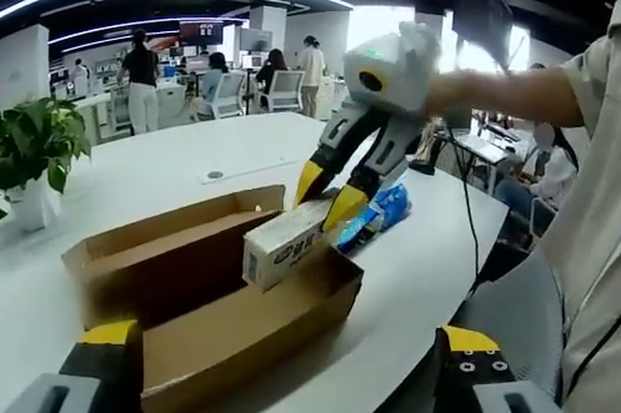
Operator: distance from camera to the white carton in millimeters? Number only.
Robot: 199
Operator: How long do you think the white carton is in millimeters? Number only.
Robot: 103
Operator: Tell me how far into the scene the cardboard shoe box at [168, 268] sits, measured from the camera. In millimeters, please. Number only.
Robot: 290
